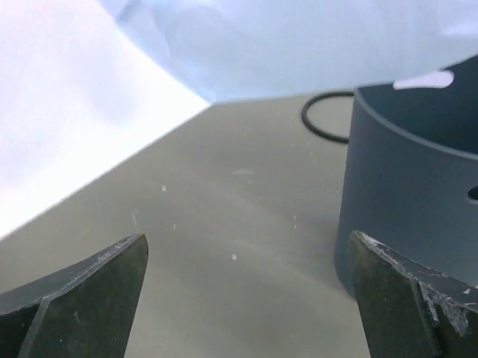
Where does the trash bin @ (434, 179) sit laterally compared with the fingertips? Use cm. Approximately 13.6 centimetres right.
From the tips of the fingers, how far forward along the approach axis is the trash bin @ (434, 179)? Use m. I'd say 0.092 metres.
